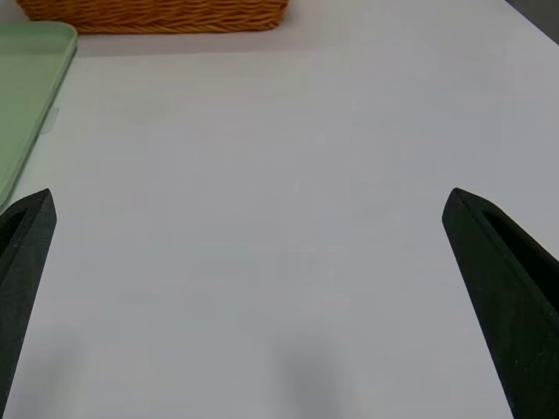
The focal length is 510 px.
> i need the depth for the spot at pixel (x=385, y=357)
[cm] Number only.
21.3
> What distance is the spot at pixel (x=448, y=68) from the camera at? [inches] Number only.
16.4
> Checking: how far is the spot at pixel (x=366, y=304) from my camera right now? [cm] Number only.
23.3
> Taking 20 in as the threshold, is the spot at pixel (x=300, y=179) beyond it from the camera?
No.
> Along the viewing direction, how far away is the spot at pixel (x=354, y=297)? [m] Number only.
0.235
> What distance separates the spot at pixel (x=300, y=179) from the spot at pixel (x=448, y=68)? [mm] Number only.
188
